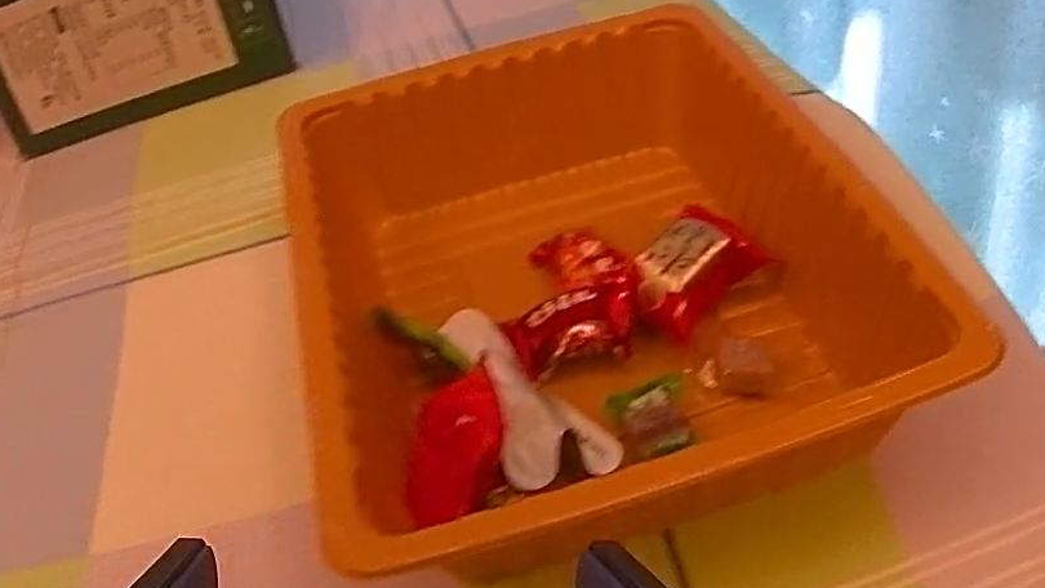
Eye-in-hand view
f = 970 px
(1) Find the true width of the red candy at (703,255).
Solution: Probably around 3.5 cm.
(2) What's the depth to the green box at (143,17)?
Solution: Roughly 58.3 cm.
